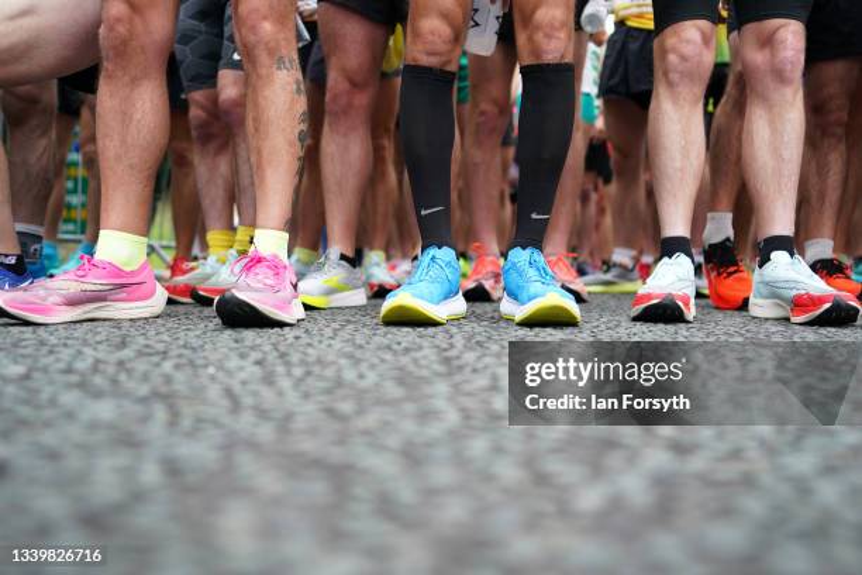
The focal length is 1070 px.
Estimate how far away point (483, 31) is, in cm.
231.5
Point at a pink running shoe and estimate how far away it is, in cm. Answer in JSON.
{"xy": [261, 295], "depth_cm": 178.3}
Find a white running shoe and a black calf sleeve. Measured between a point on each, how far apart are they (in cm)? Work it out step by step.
White running shoe: pixel (799, 295), depth ≈ 202.5 cm
Black calf sleeve: pixel (542, 145), depth ≈ 209.9 cm
Difference across the image ≈ 56.0 cm
Depth difference = 209.9 − 202.5 = 7.4 cm
Total distance = √(difference across the image² + depth difference²) = √(56.0² + 7.4²) = 56.5 cm
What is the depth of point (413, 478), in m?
1.17
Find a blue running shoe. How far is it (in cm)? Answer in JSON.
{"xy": [428, 292], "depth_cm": 192.9}
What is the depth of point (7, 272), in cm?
207.6
